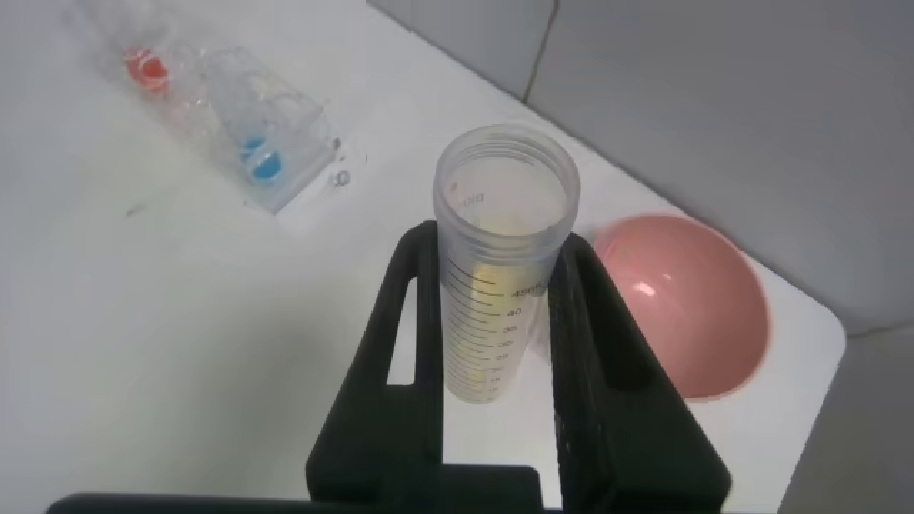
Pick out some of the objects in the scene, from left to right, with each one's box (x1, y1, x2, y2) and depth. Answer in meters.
1. clear plastic case: [79, 0, 353, 213]; 0.372 m
2. pink cup: [594, 214, 770, 398]; 0.397 m

